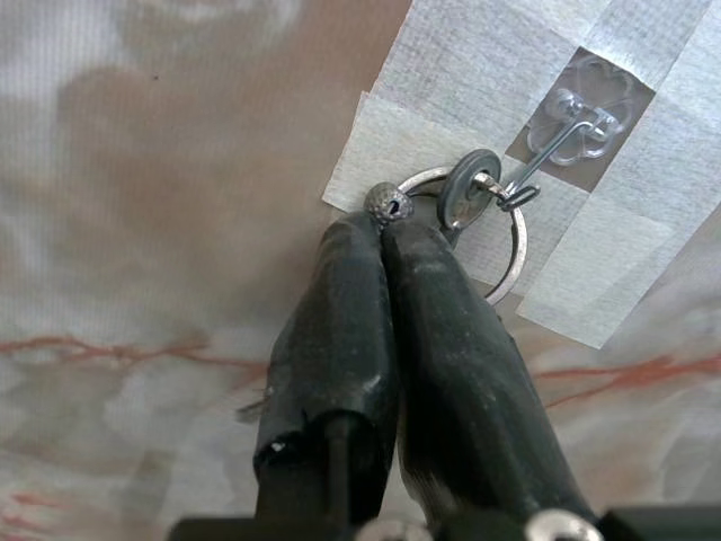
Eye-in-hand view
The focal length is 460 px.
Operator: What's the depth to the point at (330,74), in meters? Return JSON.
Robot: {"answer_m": 0.090}
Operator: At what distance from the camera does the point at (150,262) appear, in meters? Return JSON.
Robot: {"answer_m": 0.111}
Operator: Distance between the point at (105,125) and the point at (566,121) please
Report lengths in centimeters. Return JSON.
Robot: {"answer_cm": 10.0}
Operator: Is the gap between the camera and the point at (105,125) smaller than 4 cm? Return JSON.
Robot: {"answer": false}
